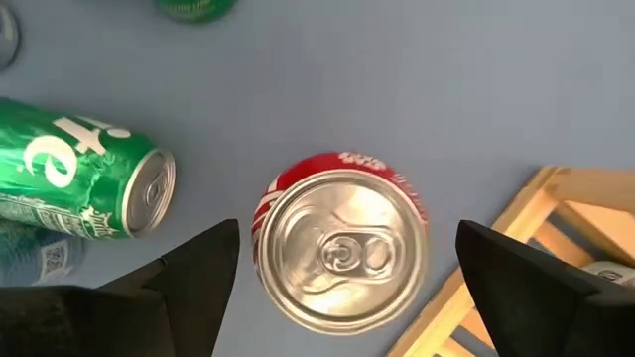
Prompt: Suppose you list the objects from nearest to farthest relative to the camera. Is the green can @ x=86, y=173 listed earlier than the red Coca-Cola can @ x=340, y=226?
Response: No

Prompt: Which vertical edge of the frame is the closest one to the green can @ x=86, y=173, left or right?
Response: Left

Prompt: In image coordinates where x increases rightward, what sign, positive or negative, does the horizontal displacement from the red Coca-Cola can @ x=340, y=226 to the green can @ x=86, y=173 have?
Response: Negative

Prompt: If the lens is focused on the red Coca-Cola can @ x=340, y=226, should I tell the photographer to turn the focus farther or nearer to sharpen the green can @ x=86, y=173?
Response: Farther

